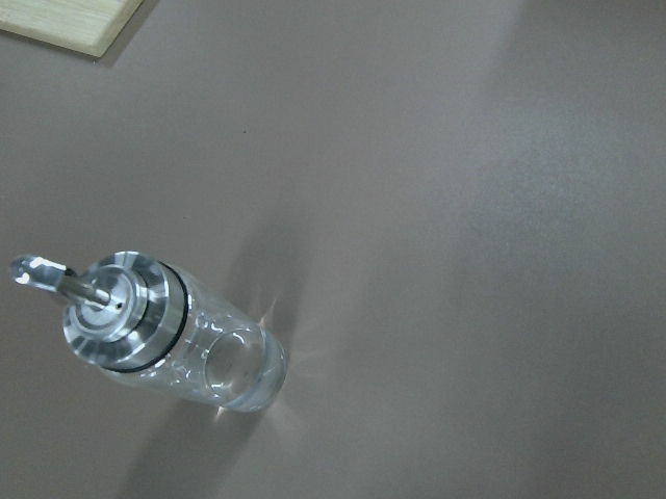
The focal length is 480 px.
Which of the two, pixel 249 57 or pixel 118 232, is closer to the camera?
pixel 118 232

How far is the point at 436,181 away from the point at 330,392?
183 millimetres

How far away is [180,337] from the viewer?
216mm

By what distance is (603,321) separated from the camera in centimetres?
32.6

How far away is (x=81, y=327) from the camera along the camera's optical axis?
0.659 feet

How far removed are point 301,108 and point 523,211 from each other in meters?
0.213

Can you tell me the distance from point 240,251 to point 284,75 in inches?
7.06

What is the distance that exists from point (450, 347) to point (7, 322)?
1.212 ft

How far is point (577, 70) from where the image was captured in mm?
400

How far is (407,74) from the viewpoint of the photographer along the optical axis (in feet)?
1.411

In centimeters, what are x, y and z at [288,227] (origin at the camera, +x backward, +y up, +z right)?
(-39.6, 1.7, -3.7)

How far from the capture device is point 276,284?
379 millimetres

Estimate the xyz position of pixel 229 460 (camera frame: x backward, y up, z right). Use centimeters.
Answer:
(-33.7, -14.9, -7.3)

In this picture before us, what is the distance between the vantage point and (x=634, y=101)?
0.381 meters

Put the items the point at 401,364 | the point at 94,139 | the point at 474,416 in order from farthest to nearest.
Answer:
the point at 94,139, the point at 401,364, the point at 474,416

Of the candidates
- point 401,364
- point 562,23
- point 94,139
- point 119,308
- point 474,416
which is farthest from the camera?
point 94,139

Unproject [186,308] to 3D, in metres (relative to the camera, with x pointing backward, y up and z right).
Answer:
(-0.219, -0.027, -0.067)

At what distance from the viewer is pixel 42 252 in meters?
0.433

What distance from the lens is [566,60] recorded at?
0.405 metres

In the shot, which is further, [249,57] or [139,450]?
[249,57]

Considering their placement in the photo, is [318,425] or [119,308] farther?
[318,425]

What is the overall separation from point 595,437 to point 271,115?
356mm

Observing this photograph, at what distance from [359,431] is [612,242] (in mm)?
224
